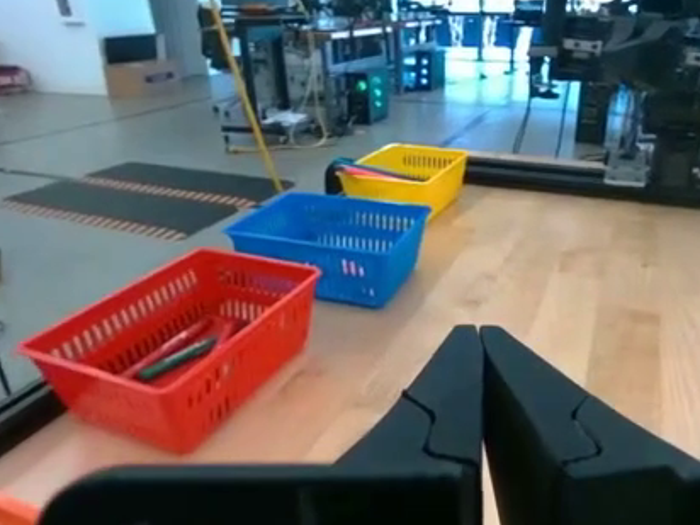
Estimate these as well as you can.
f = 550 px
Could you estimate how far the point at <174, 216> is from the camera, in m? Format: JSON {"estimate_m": 3.14}
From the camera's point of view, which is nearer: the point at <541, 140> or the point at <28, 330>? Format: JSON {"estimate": "point at <28, 330>"}
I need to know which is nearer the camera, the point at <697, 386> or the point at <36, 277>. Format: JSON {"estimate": "point at <697, 386>"}
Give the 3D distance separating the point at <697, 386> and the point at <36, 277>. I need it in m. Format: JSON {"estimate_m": 2.71}
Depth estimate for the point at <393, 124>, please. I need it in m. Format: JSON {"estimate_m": 4.73}
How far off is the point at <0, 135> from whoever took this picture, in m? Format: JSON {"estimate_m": 5.04}
